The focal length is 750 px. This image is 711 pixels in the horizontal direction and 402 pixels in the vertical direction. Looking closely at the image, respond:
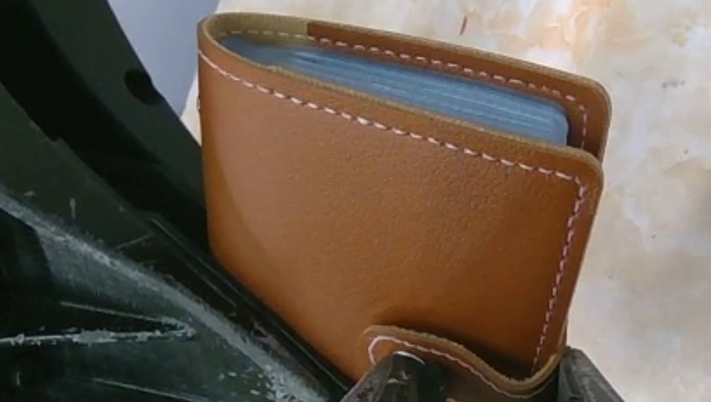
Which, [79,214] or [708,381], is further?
[708,381]

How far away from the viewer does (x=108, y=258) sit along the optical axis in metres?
0.151

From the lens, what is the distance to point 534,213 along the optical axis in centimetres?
11.7

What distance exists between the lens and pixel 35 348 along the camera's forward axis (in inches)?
6.76

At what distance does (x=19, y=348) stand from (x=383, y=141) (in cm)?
9.6

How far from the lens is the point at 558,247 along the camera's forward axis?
0.117 meters

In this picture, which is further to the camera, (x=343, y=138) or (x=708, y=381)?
(x=708, y=381)

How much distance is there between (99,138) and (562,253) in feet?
0.336

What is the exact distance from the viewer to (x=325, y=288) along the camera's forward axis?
0.147 m

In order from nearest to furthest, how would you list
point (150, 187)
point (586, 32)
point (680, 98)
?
point (150, 187) < point (680, 98) < point (586, 32)

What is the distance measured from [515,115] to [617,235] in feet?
0.470

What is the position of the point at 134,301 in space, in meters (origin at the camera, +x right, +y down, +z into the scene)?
(-0.043, 0.020, 0.160)

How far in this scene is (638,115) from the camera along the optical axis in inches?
9.93

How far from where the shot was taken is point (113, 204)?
6.15 inches

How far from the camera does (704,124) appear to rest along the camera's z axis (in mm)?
229

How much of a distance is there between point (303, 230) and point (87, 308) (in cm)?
5.4

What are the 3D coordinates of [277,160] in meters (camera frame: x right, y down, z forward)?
(-0.013, -0.007, 0.138)

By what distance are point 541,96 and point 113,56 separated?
95mm

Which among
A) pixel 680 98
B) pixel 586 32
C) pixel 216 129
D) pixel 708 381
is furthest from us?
pixel 586 32

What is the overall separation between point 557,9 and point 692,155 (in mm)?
93

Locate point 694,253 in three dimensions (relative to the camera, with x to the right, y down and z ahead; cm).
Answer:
(10.7, 1.6, 22.4)

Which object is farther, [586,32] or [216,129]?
[586,32]

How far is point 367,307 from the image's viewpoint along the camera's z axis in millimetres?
144
